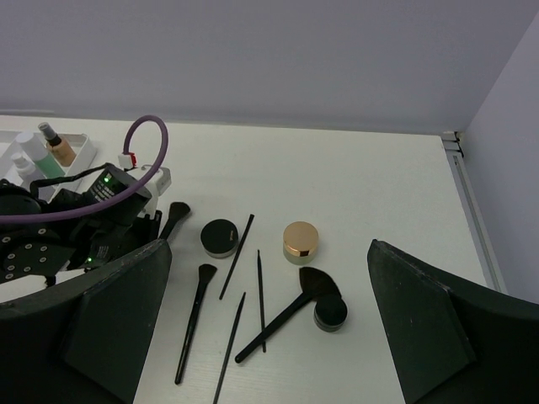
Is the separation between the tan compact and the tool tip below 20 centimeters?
no

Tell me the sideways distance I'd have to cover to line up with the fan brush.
4.1 centimeters right

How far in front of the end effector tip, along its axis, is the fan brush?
12.1 centimeters

